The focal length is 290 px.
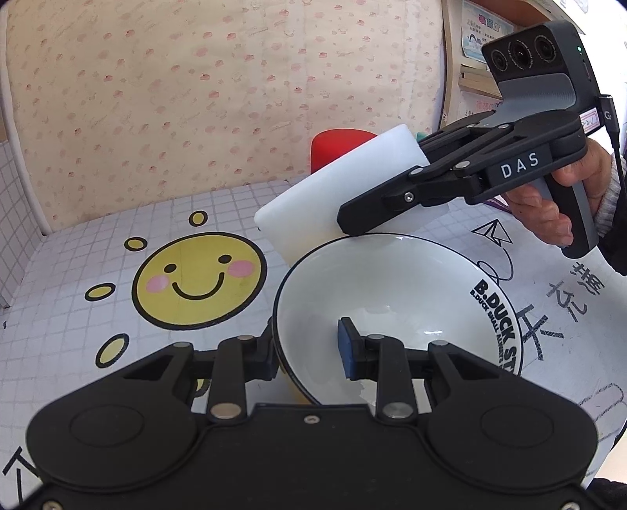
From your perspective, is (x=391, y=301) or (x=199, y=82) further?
(x=199, y=82)

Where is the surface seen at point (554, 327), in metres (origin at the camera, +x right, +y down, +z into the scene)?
(0.209, 0.060, 0.179)

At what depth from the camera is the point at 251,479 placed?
0.04 m

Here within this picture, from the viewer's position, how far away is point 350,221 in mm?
151

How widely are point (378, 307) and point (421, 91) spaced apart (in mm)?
360

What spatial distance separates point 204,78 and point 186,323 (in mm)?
257

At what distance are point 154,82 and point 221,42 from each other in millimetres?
85

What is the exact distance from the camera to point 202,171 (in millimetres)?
337

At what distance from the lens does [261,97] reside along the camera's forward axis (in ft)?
0.99

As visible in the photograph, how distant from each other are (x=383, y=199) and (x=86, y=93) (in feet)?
1.08

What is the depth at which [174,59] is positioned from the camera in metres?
0.23

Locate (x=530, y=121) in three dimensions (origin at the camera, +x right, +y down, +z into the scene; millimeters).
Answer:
(118, -73, 110)

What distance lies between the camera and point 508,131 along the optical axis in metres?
0.12

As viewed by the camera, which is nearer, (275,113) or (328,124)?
(275,113)

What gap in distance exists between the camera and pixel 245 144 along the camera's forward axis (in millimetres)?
336

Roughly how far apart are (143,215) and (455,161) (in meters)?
0.33

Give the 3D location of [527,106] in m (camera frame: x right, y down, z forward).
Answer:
(0.141, -0.098, 0.131)

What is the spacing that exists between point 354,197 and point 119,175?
0.991 ft

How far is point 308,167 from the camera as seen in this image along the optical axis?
1.257 feet

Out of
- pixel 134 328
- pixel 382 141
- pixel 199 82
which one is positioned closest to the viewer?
pixel 382 141

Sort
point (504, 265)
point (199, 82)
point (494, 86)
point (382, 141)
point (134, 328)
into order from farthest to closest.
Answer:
point (494, 86), point (199, 82), point (504, 265), point (134, 328), point (382, 141)

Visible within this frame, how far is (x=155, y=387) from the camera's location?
0.201ft

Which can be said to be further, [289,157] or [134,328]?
[289,157]
